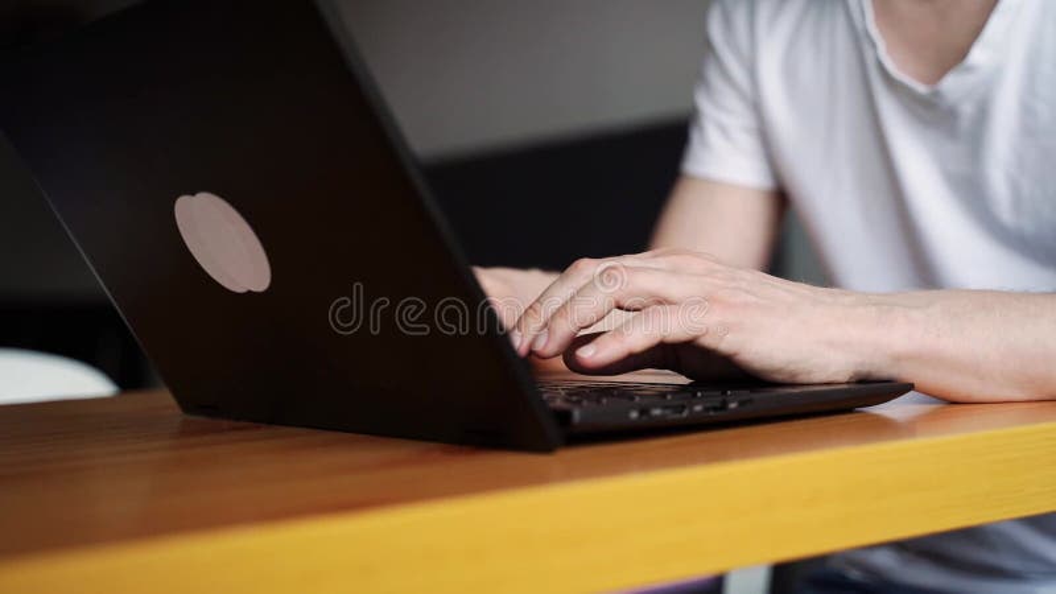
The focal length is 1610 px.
nearer item, the point at (885,330) vs the point at (341,258): The point at (341,258).
depth reading for the white oval sticker on laptop lid: 33 inches.
real distance the point at (71,83) to the white oval sticker on laptop lid seen at (222,243): 5 inches.
viewer distance to the point at (417,281): 29 inches.
the point at (71,83) observed depth: 33 inches.
